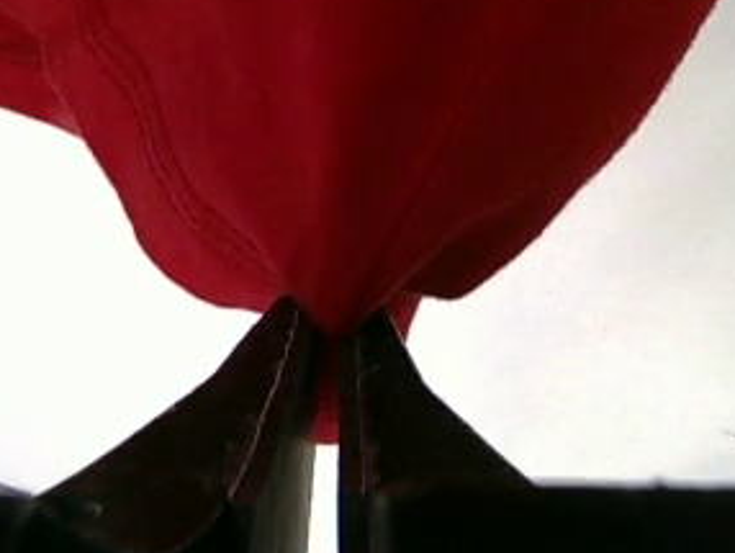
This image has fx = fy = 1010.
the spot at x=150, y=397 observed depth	35.9 centimeters
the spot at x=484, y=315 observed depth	28.4 centimeters
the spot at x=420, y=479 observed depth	8.3 centimeters
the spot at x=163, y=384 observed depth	35.0 centimeters
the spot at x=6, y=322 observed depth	34.4 centimeters
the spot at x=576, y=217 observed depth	24.8 centimeters
